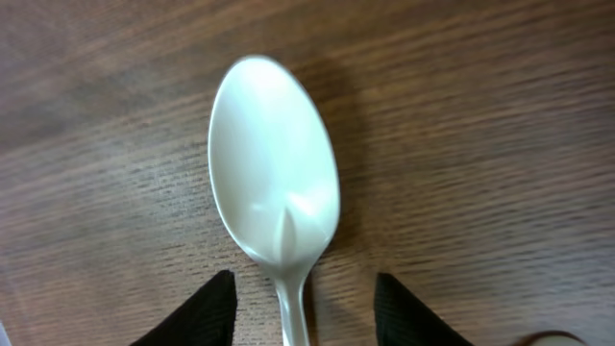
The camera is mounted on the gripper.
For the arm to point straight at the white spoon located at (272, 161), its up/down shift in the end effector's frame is 0.037 metres up.
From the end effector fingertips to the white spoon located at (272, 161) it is 0.039 metres.
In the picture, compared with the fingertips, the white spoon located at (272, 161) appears higher.
